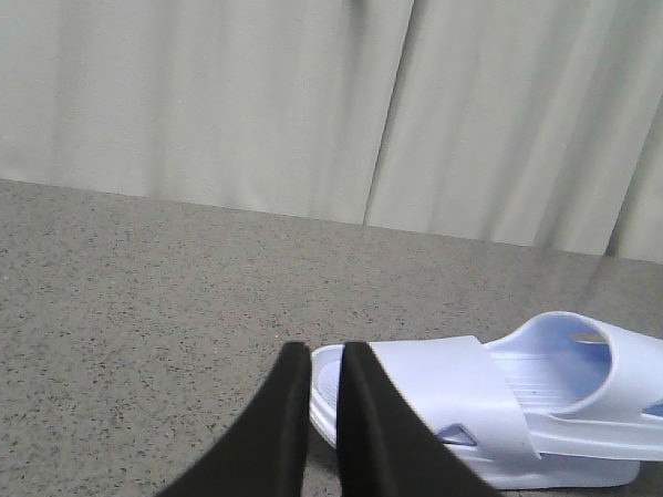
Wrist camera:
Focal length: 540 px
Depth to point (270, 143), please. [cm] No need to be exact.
61 cm

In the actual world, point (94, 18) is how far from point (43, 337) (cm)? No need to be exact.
31 cm

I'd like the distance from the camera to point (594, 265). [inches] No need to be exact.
30 in

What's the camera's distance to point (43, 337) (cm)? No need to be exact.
36 cm

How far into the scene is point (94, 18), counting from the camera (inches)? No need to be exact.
20 in

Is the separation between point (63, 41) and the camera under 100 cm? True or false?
true

